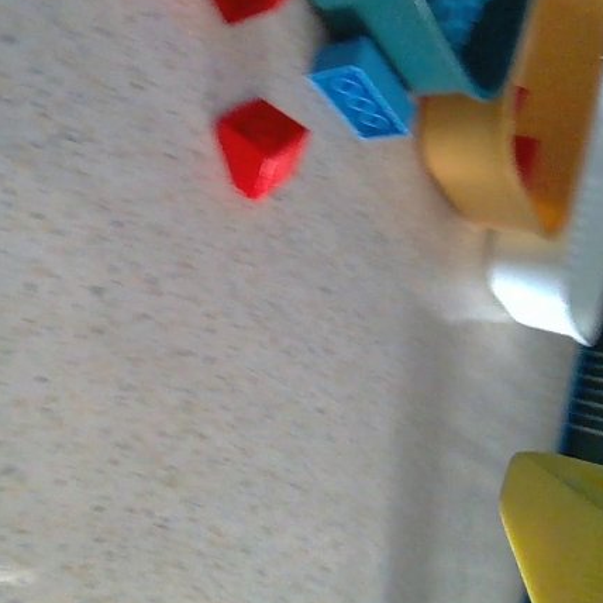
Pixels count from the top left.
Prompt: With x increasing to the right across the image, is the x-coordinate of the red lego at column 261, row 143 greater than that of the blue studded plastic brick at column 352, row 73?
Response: no

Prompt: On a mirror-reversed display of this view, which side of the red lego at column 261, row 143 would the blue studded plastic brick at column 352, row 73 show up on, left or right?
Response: left

